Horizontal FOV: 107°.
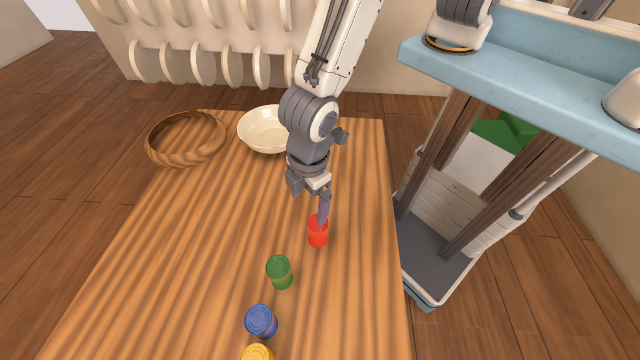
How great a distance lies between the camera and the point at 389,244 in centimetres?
70.8

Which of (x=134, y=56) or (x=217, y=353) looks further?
(x=134, y=56)

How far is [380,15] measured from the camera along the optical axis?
2.03m

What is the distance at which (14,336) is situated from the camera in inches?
47.63

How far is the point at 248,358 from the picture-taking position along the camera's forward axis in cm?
46.0

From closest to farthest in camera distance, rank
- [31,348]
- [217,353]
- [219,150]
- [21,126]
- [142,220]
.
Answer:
[217,353]
[142,220]
[219,150]
[31,348]
[21,126]

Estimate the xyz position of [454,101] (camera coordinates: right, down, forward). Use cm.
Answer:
(44.0, -25.7, 78.7)

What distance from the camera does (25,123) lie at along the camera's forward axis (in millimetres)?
2226

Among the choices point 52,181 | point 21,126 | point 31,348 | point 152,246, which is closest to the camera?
point 152,246

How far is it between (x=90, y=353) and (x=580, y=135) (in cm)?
108.0

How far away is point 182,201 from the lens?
79.3 cm

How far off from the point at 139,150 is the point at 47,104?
1.37m

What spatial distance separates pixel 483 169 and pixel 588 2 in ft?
2.50

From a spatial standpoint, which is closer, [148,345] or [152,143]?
[148,345]

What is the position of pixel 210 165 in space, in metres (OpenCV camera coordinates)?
(-0.406, -0.054, 0.892)

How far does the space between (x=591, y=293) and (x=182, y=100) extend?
3.47 metres

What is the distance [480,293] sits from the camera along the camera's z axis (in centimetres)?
135.5

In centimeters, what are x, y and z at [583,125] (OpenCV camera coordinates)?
(44.4, -9.2, 40.5)

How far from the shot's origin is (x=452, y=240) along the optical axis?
3.683ft

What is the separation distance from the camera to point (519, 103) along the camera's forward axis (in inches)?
18.04

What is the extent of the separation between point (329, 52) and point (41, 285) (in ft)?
6.76

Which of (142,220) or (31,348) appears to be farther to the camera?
(31,348)

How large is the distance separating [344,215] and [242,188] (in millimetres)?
360
